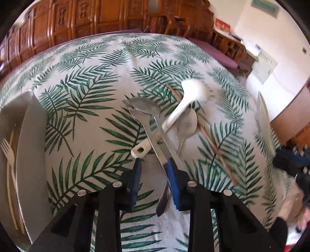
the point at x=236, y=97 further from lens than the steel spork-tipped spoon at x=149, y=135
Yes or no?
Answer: Yes
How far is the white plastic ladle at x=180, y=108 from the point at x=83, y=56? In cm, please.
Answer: 30.7 centimetres
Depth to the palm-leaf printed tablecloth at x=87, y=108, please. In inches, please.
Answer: 6.1 inches
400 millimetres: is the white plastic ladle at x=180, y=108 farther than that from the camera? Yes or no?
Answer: No
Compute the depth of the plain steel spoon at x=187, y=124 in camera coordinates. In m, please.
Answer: 0.163 metres
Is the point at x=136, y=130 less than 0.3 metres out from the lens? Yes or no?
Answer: Yes
